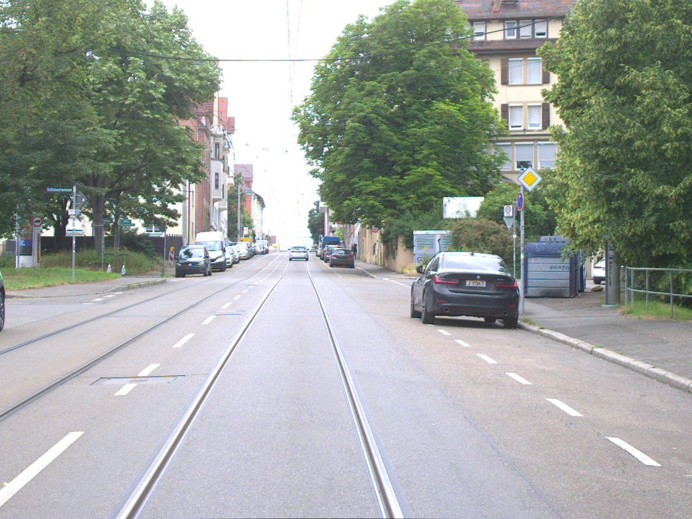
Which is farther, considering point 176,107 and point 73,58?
point 176,107

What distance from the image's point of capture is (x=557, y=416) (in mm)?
13442

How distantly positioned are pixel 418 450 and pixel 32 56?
4066cm

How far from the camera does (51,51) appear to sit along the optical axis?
50.1 meters

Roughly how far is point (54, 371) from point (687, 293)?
18930mm

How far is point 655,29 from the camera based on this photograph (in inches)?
1009

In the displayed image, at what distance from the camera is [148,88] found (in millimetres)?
73575

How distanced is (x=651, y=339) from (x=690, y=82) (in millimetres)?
4689

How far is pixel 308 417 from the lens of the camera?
12.6 metres

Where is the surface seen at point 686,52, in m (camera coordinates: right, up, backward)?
(5.73, 3.45, -25.05)

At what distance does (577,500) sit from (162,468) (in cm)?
269

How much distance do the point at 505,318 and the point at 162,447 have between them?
59.9ft

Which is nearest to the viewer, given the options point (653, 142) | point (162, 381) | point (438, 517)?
point (438, 517)

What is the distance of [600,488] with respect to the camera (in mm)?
9576

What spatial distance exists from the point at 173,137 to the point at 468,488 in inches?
2809

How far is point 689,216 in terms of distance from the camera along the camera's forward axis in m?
25.8

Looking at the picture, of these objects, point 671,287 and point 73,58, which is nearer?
point 671,287

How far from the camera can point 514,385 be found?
16273 millimetres

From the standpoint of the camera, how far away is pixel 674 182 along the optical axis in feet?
83.8

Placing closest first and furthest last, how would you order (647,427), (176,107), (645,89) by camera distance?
1. (647,427)
2. (645,89)
3. (176,107)

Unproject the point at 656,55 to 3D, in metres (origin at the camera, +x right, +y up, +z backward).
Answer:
(5.73, 3.74, -27.47)

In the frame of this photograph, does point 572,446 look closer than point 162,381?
Yes

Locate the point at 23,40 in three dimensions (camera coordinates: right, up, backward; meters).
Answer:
(-10.94, 7.37, -49.96)
